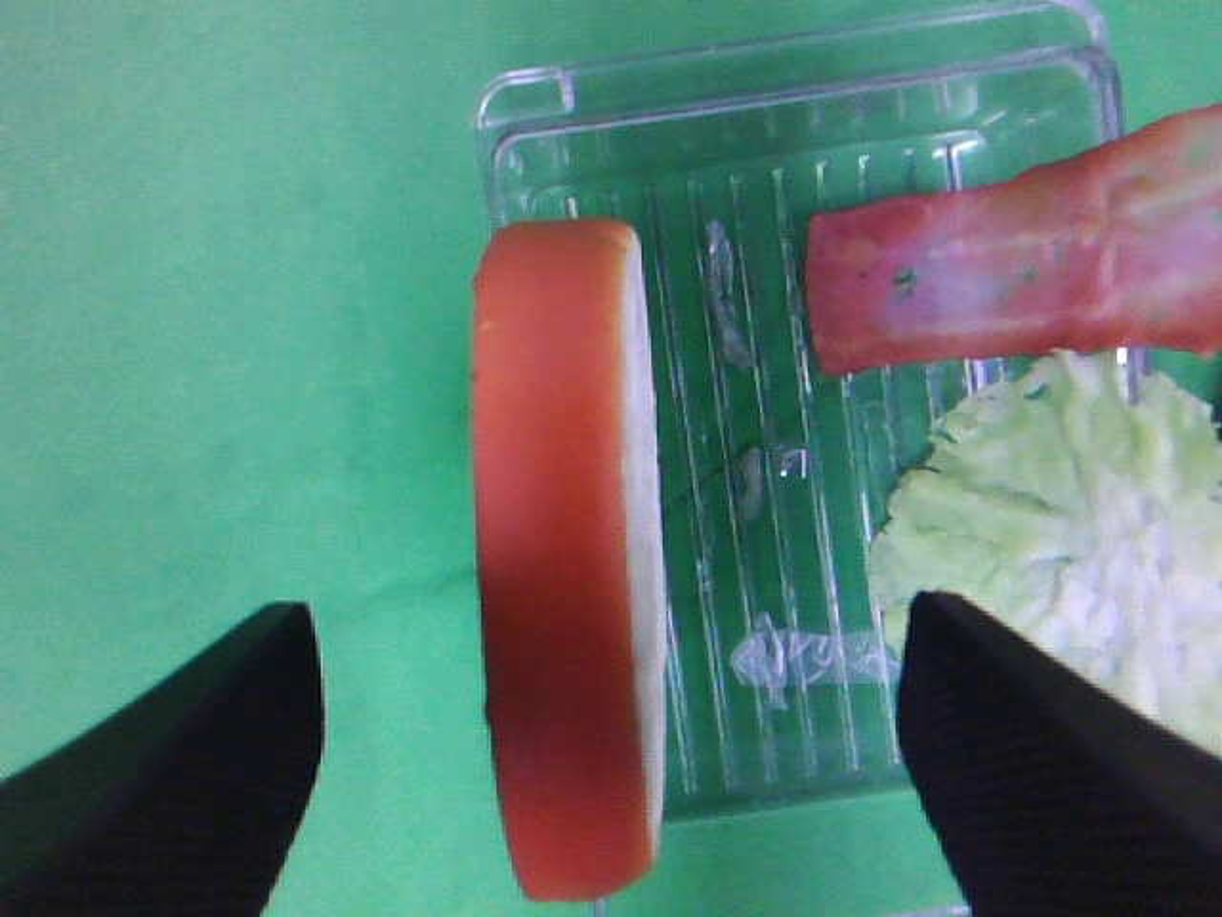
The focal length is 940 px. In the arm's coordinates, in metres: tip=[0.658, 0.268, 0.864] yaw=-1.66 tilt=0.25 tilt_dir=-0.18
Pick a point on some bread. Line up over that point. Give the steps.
Bread: at (566, 554)
Going straight down, the gripper lands at: (606, 664)
Error right in the image ≈ -0.005 m
Error up in the image ≈ 0.016 m
Image right, in the arm's axes = (cos(yaw), sin(yaw)) = (cos(-1.66), sin(-1.66)) = (-0.089, -0.996)
Image up, in the arm's axes = (-sin(yaw), cos(yaw)) = (0.996, -0.089)
Move = error right × image right + error up × image up = -0.005 × (-0.089, -0.996) + 0.016 × (0.996, -0.089) = (0.016, 0.004) m
New position = tip + move = (0.658, 0.268) + (0.016, 0.004) = (0.674, 0.272) m
Length of the move = √(0.016² + 0.004²) = 0.016 m
Lined up before the move (within 0.02 m)? 0.016 < 0.02, so yes
